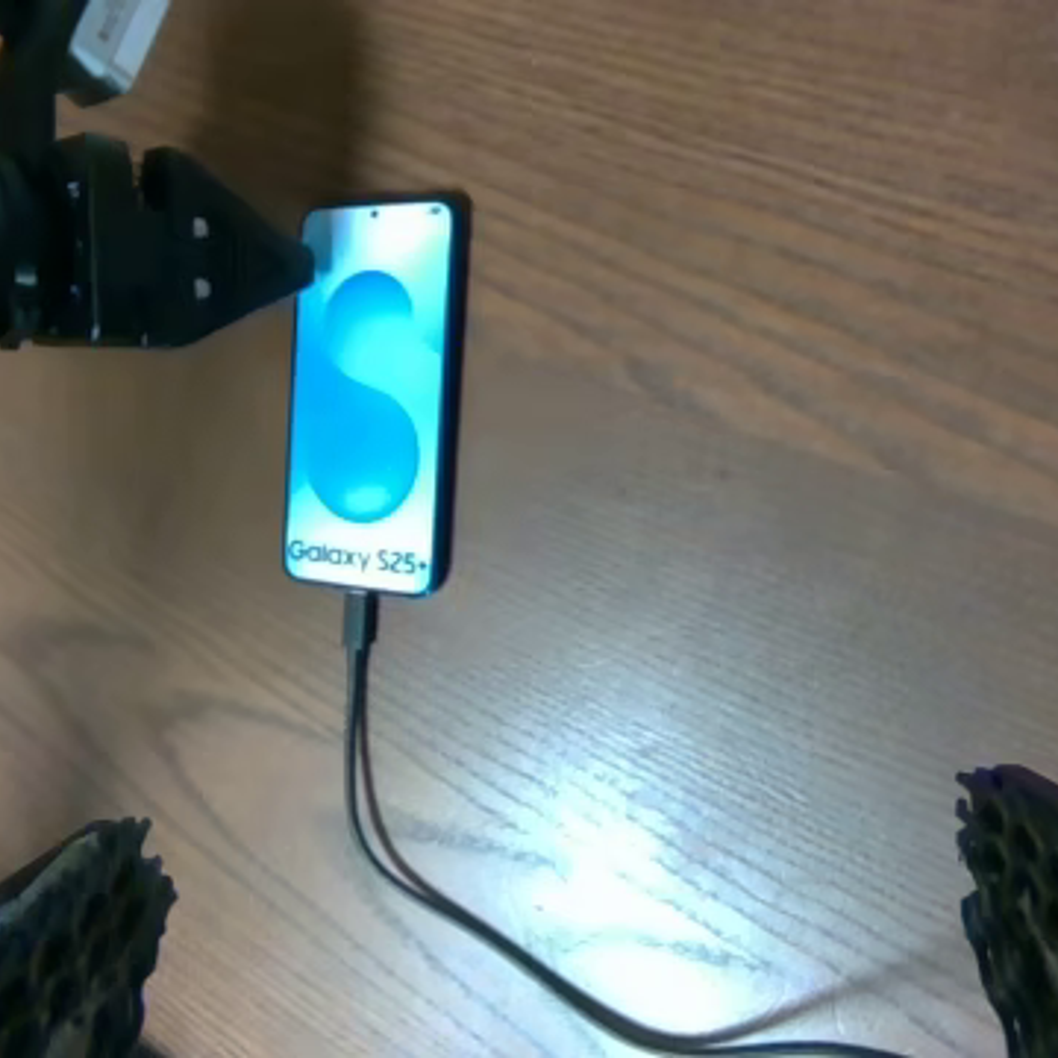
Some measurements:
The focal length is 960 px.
- real length of the phone at column 386, row 298: 0.155 metres.
